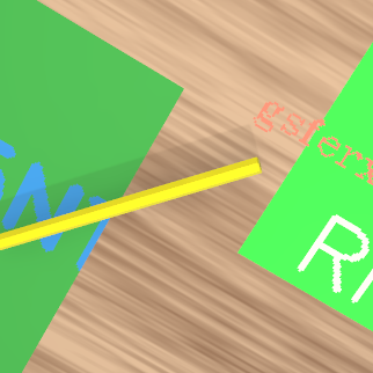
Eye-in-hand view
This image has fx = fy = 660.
Is it more than 11in from the camera to the spot at (346, 344)? Answer: No
Camera-to-spot at (40, 150) range? Answer: 7.1in
What depth does the camera see the spot at (218, 211) at? Answer: 7.0in
If I'm looking through this camera, how far away is the spot at (74, 222)? Answer: 7.1in
how far away is the spot at (74, 222) from the spot at (98, 130) Answer: 1.0in
